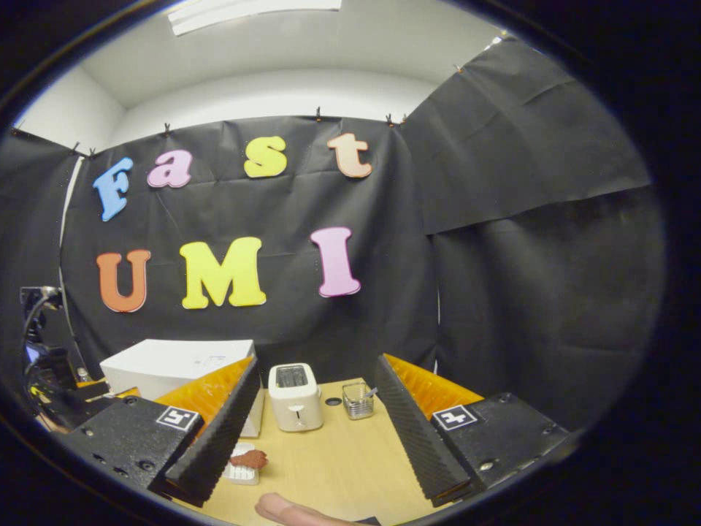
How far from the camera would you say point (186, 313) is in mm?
765

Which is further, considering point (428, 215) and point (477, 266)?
point (428, 215)

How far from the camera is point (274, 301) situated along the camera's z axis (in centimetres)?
89.4

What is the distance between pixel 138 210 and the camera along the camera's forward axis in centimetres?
72.8

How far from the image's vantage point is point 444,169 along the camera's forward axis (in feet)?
2.997

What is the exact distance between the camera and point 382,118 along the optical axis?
1216 millimetres

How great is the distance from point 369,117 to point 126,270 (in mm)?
1622

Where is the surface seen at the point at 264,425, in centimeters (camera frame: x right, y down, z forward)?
(-21.9, 52.9, 48.5)

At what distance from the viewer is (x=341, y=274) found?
3.185ft

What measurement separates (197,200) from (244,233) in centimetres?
28.6

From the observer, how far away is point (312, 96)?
1143 millimetres

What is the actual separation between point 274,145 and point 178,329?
107.4 cm

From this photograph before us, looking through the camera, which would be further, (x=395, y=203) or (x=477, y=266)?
(x=395, y=203)

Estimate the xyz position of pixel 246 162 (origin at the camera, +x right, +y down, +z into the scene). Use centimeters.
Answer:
(-46.9, -54.7, 93.7)

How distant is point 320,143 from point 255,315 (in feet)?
3.211

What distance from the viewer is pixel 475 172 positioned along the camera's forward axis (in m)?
0.754

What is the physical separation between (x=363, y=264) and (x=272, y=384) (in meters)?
0.654

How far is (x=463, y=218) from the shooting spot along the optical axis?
0.850 metres

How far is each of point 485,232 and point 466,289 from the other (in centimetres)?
26.0

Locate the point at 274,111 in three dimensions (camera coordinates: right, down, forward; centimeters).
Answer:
(-38.5, -100.3, 104.0)

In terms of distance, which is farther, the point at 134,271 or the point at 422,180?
the point at 422,180
